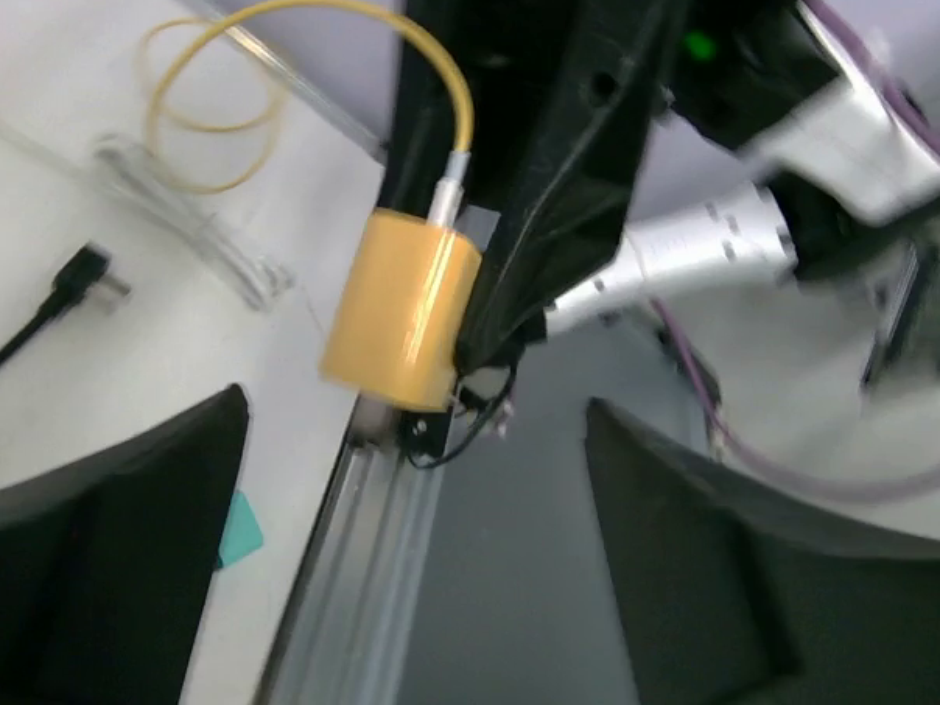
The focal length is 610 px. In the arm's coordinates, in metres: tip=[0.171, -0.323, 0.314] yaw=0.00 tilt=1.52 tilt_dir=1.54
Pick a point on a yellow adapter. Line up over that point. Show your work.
Yellow adapter: pixel (391, 343)
Spot straight below the gripper: (110, 610)
Gap right in the picture ≈ -0.013 m (measured in the arm's xy plane; from this camera angle, the point appears right of the landing spot)
Gap up in the picture ≈ 0.010 m
Picture right, in the arm's axes = (cos(yaw), sin(yaw)) = (cos(0.00), sin(0.00)) = (1.000, 0.000)
Picture up, in the arm's axes = (-sin(yaw), cos(yaw)) = (0.000, 1.000)
Move = gap right * picture right + gap up * picture up = -0.013 * (1.000, 0.000) + 0.010 * (0.000, 1.000) = (-0.013, 0.010) m
New position = tip + move = (0.171, -0.323) + (-0.013, 0.010) = (0.158, -0.313) m
Distance to move = sqrt((-0.013)^2 + 0.010^2) = 0.016 m
Lined up to begin with (within 0.02 m)? 0.016 < 0.02, so yes
